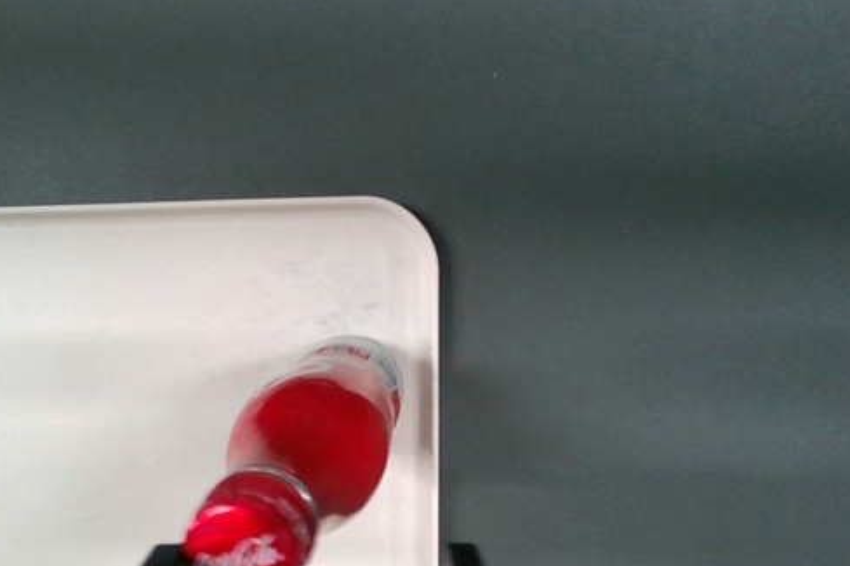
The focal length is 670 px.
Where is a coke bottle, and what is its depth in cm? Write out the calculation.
Position in the image: (312, 434)
Edge pixels: (238, 419), (345, 516)
Size in the image = sqrt((345 - 238)^2 + (516 - 419)^2) = 144 px
True size: about 4.4 cm
Distance = focal length * true size / size in the image = 670 * 4.4 / 144 = 20.5 cm
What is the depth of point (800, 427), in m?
0.308
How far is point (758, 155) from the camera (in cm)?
29.6
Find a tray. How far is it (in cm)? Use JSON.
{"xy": [18, 382], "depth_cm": 34.4}
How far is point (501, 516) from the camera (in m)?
0.328
